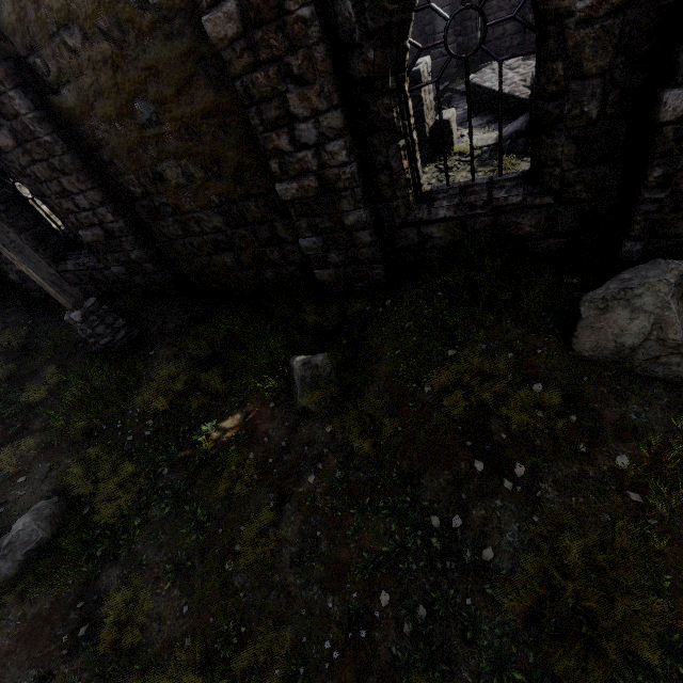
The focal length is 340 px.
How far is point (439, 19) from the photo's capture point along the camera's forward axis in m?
13.5

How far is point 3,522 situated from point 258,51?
7864mm

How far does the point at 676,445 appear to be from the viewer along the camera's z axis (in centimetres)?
298

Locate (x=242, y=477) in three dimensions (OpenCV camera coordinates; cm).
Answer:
(-145, 200, 502)

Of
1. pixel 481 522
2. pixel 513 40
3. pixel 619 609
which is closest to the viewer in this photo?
pixel 619 609

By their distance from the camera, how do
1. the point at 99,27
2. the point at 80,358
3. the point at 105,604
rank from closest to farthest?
the point at 105,604 < the point at 99,27 < the point at 80,358

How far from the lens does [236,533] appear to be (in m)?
4.40

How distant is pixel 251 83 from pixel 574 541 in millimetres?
6074

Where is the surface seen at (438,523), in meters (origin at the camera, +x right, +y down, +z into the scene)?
(1.06, 1.99, 3.74)

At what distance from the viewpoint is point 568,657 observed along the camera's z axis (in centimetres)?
252

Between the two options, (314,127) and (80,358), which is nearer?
(314,127)

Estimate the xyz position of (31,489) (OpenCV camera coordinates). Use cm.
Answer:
(-528, 252, 582)

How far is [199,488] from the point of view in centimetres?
506

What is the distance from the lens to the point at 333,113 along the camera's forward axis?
14.2ft

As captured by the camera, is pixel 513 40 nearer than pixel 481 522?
No

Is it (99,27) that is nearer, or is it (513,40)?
(99,27)

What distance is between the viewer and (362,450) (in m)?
4.46

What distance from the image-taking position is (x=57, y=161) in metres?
6.34

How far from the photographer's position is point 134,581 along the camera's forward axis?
4258 millimetres

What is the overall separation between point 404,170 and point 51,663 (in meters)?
7.64

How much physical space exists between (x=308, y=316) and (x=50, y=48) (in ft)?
18.4

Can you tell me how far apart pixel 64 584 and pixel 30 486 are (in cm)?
227

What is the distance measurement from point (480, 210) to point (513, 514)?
3964 mm
